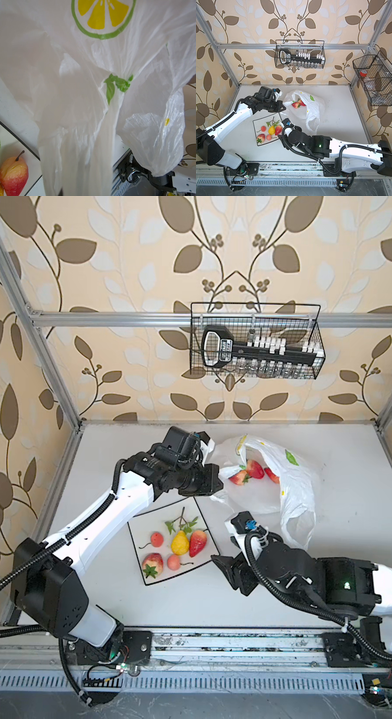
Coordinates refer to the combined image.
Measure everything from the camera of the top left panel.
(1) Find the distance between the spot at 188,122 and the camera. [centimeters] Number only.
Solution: 63.7
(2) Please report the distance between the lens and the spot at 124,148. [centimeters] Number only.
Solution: 49.6
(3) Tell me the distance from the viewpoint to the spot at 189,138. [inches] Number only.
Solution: 25.8
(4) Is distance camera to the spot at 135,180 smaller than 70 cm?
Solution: yes
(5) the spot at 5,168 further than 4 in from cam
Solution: yes
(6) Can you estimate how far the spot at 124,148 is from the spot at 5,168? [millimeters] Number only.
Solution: 432
